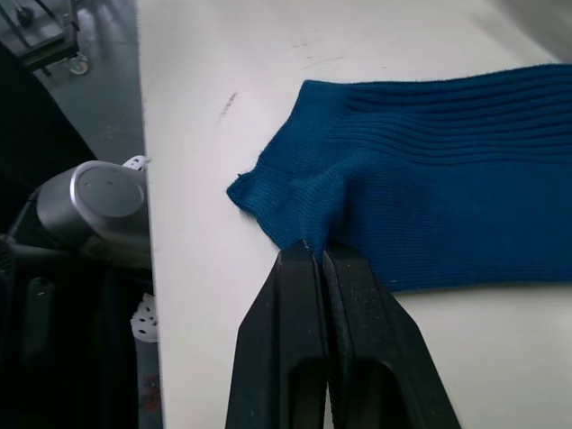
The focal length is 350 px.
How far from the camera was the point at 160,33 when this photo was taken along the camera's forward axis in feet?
0.668

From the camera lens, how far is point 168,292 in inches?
4.76

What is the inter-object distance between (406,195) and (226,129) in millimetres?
82

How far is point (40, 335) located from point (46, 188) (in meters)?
0.140

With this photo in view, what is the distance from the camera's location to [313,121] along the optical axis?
0.453ft

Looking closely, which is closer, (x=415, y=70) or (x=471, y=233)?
(x=471, y=233)

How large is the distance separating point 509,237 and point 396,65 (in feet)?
0.273

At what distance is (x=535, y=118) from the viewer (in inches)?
4.81

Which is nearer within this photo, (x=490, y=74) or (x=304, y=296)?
(x=304, y=296)

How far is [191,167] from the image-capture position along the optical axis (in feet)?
0.481

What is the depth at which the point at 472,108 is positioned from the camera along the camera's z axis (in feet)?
0.424

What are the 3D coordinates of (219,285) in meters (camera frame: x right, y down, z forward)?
(-0.022, 0.024, 0.117)

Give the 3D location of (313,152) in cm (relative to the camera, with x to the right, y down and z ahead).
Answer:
(1.0, -2.2, 12.8)

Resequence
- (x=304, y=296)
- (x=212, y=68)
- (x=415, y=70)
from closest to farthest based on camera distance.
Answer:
1. (x=304, y=296)
2. (x=415, y=70)
3. (x=212, y=68)

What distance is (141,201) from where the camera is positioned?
12.46 inches

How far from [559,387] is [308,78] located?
0.446 feet

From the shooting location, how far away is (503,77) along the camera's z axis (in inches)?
5.11

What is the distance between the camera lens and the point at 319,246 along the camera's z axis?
0.090m

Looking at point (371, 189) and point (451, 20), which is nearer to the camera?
point (371, 189)

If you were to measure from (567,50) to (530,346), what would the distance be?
0.370 feet

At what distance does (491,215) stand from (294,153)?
6.8 centimetres

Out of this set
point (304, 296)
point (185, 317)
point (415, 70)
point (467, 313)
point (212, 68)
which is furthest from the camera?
point (212, 68)

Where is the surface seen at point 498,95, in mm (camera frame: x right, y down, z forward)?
(78, -44, 128)
